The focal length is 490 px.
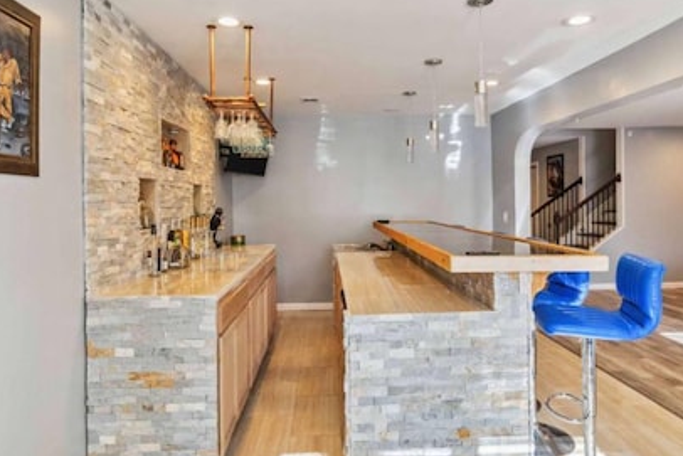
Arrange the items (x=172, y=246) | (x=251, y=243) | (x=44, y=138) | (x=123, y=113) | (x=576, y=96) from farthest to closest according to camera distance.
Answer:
(x=251, y=243) > (x=576, y=96) > (x=172, y=246) > (x=123, y=113) > (x=44, y=138)

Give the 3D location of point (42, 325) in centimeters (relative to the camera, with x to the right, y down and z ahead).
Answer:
(-130, 42, 214)

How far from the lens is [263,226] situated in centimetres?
658

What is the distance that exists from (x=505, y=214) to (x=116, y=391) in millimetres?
5060

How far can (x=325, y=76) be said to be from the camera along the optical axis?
14.7 ft

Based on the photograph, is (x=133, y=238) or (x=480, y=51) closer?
(x=133, y=238)

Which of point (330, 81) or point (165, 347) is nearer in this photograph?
point (165, 347)

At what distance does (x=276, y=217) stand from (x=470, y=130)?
2914mm

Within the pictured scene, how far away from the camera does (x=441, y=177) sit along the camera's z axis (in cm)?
669

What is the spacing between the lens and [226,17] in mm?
3003

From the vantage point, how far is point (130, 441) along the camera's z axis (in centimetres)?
253

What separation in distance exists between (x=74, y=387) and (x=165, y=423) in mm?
474

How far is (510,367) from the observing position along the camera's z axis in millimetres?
2275

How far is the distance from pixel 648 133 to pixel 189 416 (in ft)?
26.9

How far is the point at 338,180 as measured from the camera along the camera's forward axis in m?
6.62

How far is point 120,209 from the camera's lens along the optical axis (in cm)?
289

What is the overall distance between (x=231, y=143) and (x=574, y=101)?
3.13 meters

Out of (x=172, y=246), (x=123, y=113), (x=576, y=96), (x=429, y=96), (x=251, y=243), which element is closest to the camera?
(x=123, y=113)

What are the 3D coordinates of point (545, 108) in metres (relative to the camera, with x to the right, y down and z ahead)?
(2.14, -1.25, 5.08)

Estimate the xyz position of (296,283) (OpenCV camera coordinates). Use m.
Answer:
(-0.60, 0.74, 6.60)

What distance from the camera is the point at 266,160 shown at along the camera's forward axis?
6.38 m

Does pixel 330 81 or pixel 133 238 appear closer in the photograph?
pixel 133 238

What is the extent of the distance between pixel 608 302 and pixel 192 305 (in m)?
6.42
